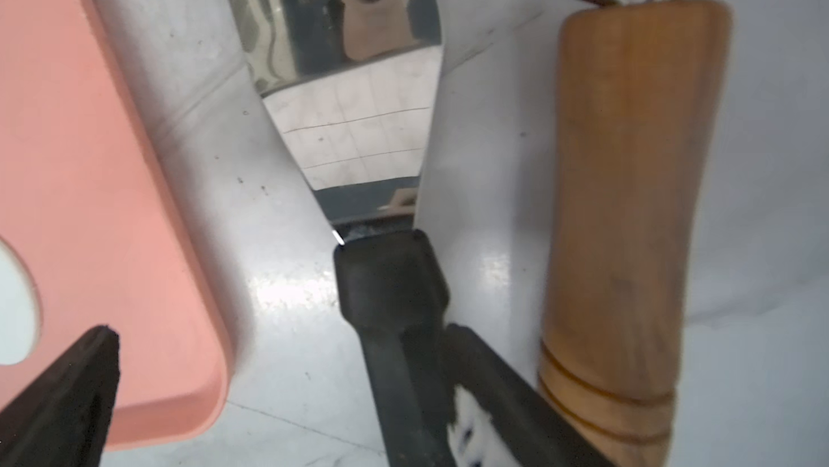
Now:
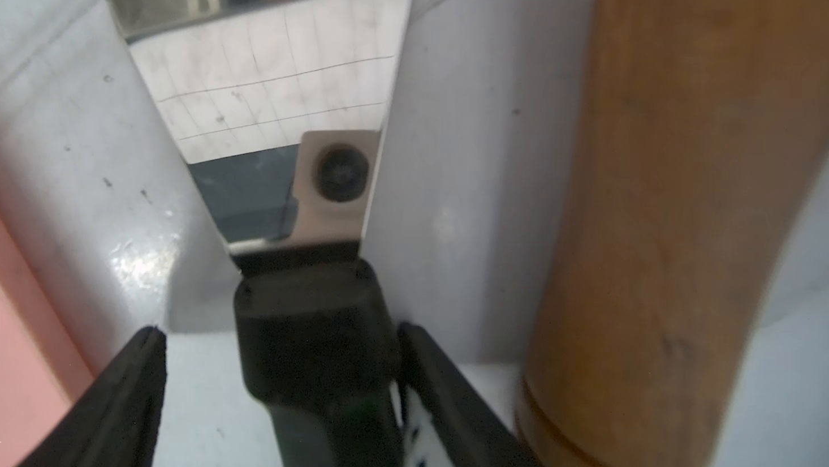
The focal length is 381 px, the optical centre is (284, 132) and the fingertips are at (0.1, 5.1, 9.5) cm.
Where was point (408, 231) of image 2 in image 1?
[449, 220]
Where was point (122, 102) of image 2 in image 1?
[253, 128]
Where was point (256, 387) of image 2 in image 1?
[348, 312]
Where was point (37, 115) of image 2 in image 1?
[199, 136]
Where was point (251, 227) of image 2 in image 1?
[341, 209]
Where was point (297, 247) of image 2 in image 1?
[372, 220]
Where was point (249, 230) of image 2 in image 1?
[340, 211]
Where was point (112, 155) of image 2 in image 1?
[244, 162]
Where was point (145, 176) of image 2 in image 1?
[265, 177]
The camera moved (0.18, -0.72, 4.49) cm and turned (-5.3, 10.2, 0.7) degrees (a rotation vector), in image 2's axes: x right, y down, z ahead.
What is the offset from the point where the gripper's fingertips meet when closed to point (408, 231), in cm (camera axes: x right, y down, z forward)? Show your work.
Match in image 1: (449, 220)
Lens distortion: small
Without the rotation = (449, 220) rotated by (5.3, -10.2, -0.7) degrees = (372, 178)
Disparity in y = 178 - 231 = -53 px
Pixels from centre = 178 - 132 = 46 px
Depth = (focal length * move down - pixels from centre * move ahead) / disparity = (381 * (-0.72) - 46 * 4.49) / (-53) = (-274.32 - 206.54) / (-53) = -480.86 / (-53) = 9.1 cm
Right of the camera: about 3.0 cm
Down from the camera: about 2.2 cm
Offset = (right, down, depth) - fingertips = (3.0, 2.2, 9.1) - (0.1, 5.1, 9.5) = (2.9, -2.9, -0.4) cm
Would closing now pinch that exact spot? no
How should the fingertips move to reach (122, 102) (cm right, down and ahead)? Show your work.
Match in image 1: (253, 128)
Lens distortion: small
Without the rotation = (253, 128) rotated by (5.3, -10.2, -0.7) degrees = (182, 93)
Disparity in x = 182 - 122 = 60 px
Pixels from centre = 182 - 284 = -102 px
Depth = (focal length * move right - pixels from centre * move ahead) / disparity = (381 * 0.18 - (-102) * 4.49) / 60 = (68.58 - (-457.98)) / 60 = 526.56 / 60 = 8.8 cm
Right of the camera = (x - centre x) * depth / focal length = (122 - 284) * 8.8 / 381 = -3.7 cm
Down from the camera = (y - centre y) * depth / focal length = (102 - 132) * 8.8 / 381 = -0.7 cm
Offset = (right, down, depth) - fingertips = (-3.7, -0.7, 8.8) - (0.1, 5.1, 9.5) = (-3.8, -5.8, -0.7) cm
Would closing now pinch that exact spot? no
